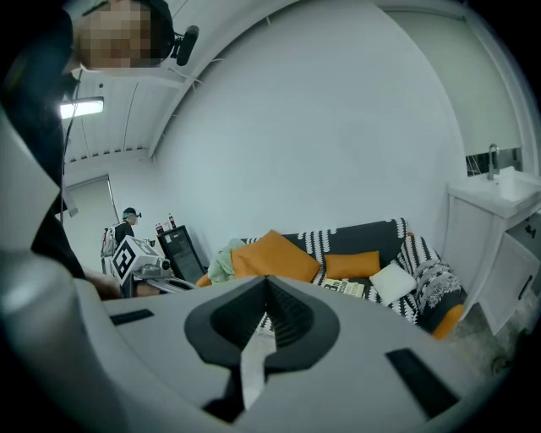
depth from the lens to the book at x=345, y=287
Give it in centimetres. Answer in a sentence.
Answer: The book at x=345, y=287 has a depth from the camera of 63.7 centimetres.
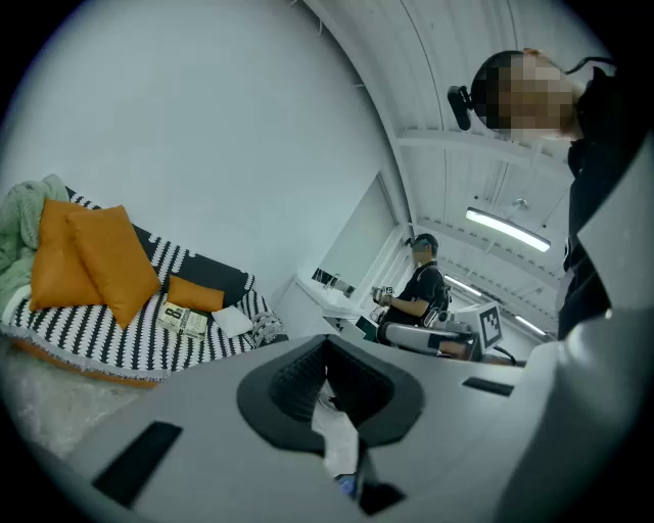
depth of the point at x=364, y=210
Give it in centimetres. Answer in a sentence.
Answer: The point at x=364, y=210 has a depth from the camera of 214.6 centimetres.
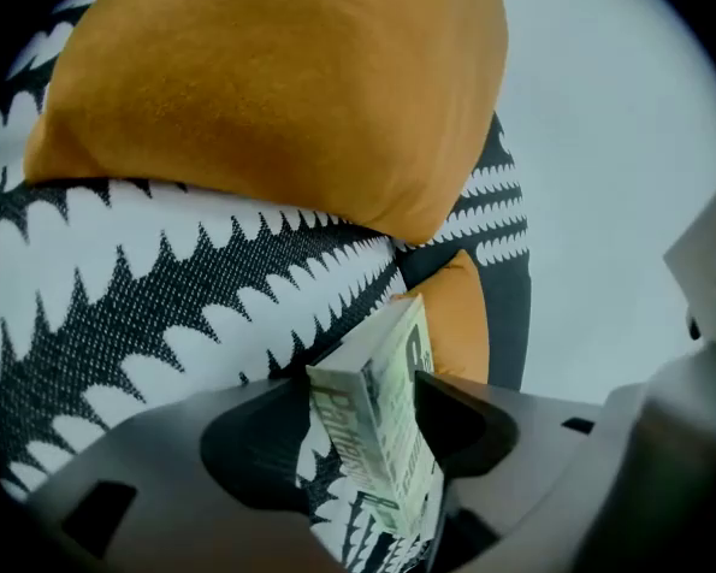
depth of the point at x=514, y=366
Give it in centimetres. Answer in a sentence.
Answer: The point at x=514, y=366 has a depth from the camera of 39.5 centimetres.
